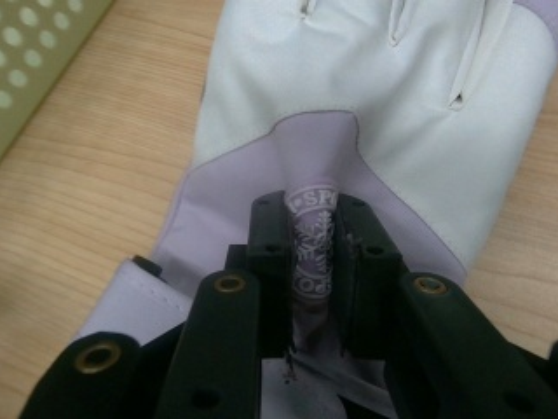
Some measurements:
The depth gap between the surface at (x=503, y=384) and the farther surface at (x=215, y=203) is 5.4 centimetres.
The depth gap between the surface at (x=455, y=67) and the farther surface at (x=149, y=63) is 13.3 centimetres.
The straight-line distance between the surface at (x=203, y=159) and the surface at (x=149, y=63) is 15.5 centimetres.
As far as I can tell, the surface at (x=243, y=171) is 9.8 centimetres from the camera.
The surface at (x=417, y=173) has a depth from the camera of 9.4 centimetres.
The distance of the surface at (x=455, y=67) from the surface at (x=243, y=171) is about 5.9 centimetres.
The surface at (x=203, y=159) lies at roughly 10.5 centimetres from the camera.
